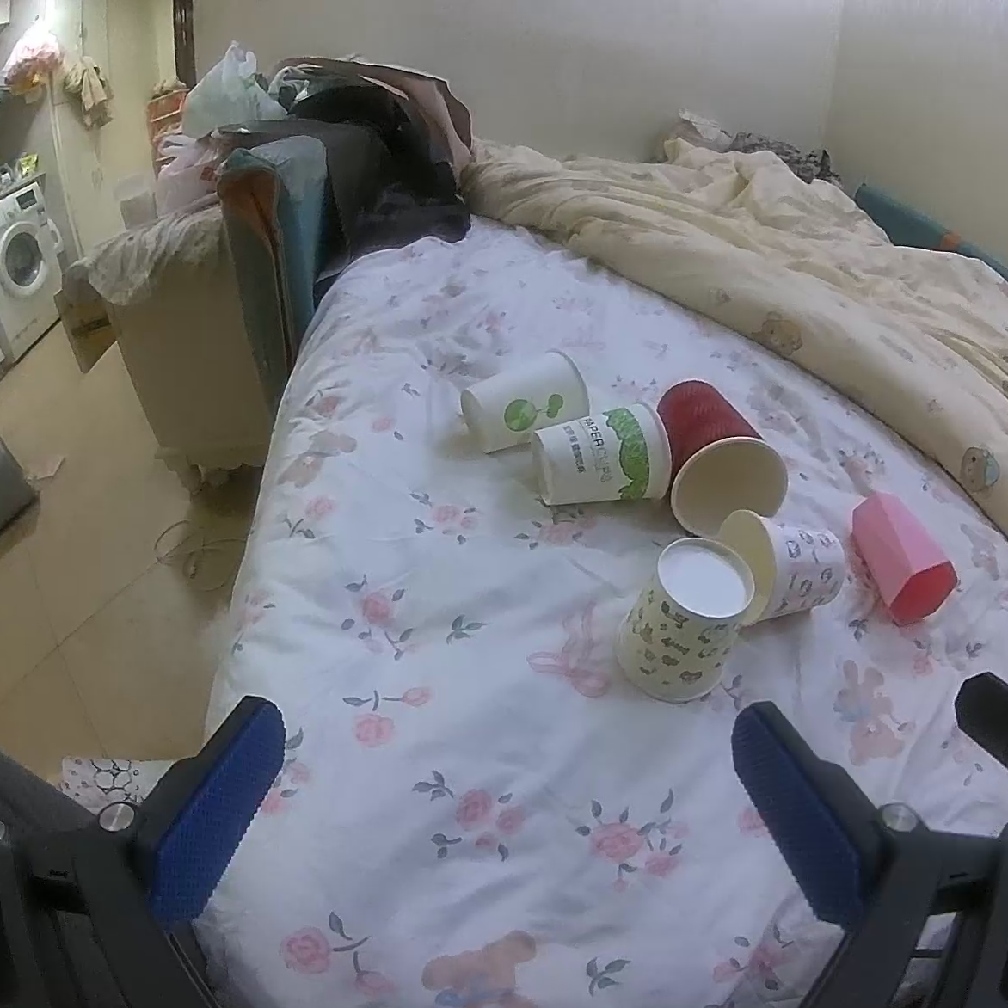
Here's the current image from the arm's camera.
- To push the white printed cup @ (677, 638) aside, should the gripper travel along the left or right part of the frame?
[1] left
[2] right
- 2
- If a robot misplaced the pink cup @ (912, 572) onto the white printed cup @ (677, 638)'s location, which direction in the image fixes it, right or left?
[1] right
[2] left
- 1
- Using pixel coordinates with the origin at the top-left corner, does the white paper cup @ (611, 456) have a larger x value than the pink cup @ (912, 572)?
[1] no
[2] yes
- 1
